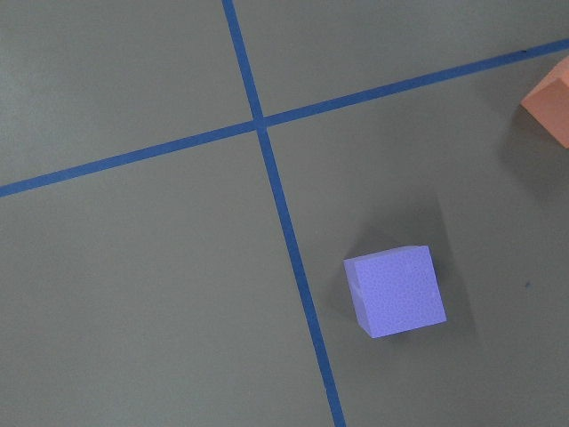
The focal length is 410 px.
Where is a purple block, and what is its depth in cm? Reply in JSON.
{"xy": [394, 289], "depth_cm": 32.4}
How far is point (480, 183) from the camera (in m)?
0.396
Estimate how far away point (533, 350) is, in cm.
38.7
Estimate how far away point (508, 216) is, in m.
0.394
